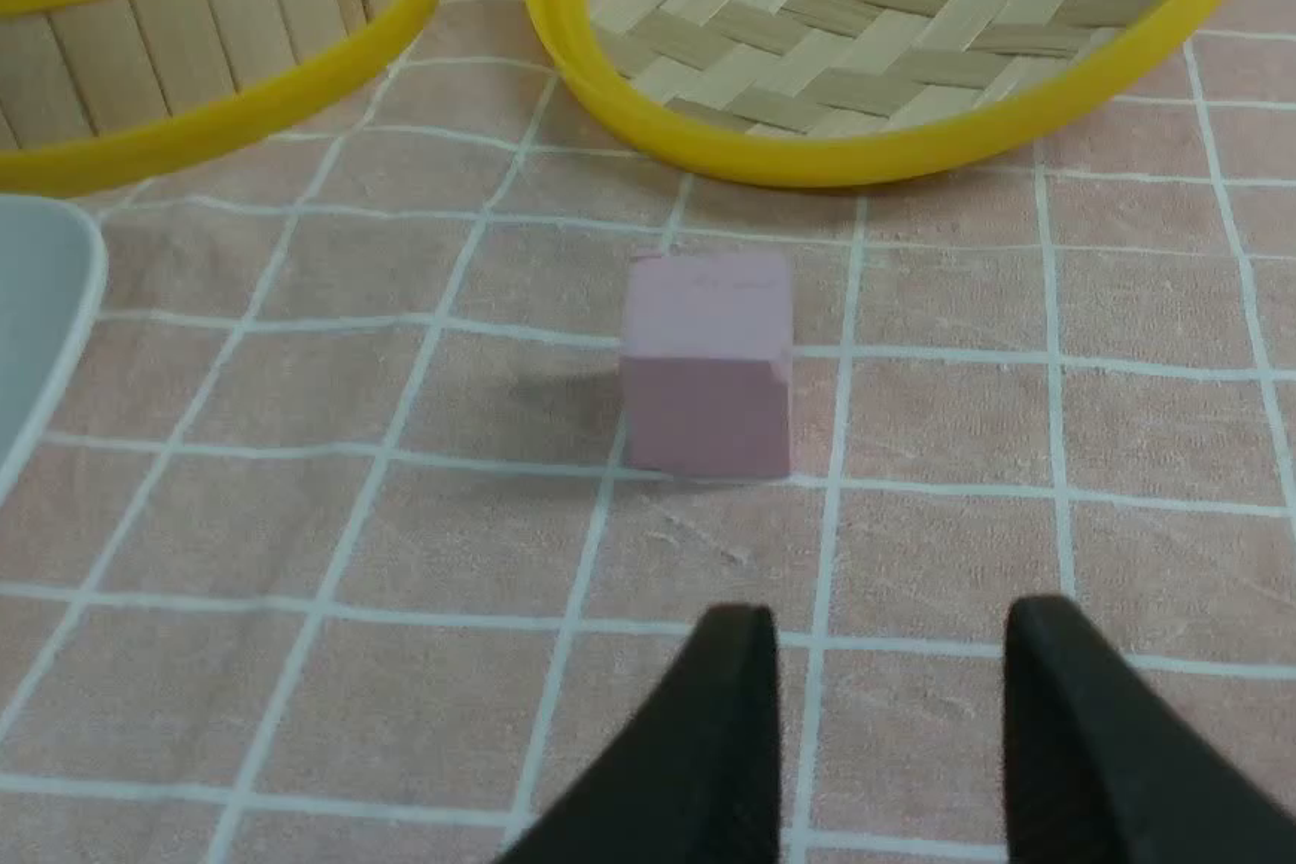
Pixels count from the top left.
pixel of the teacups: Can't see any teacups.
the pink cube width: 1.3 inches.
